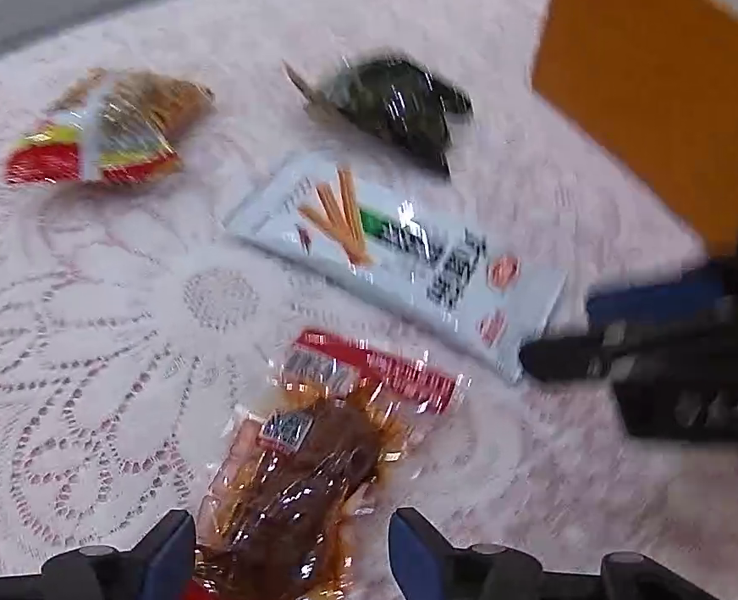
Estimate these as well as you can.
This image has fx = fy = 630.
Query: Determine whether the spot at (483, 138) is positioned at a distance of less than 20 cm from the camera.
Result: No.
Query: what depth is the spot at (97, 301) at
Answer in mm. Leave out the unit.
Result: 246
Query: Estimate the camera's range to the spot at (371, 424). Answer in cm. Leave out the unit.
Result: 21.3
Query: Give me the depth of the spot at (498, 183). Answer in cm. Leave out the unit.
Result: 31.0
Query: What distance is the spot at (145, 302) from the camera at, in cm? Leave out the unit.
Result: 24.6
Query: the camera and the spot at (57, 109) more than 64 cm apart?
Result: No.
